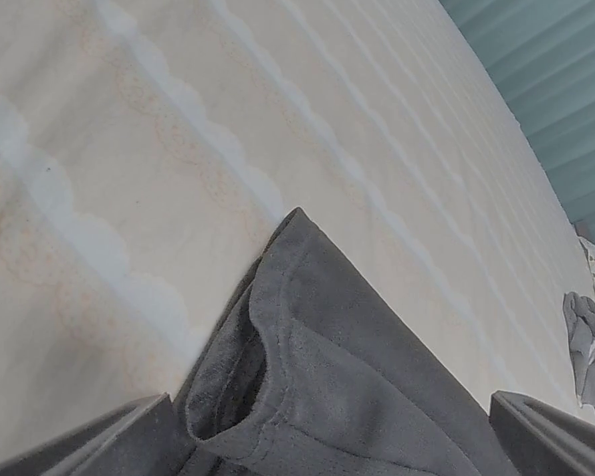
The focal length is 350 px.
Question: Estimate the real-world distance between point (212, 254) and point (21, 214).
Answer: 2.8 inches

Question: From where the camera stands, is point (561, 184) or point (101, 171) closer?
Answer: Point (101, 171)

Question: What's the camera depth reading for point (424, 11)?
Answer: 26.1 inches

Question: Find which of point (212, 254) and point (21, 214) lies farther from the camera.
Answer: Point (212, 254)

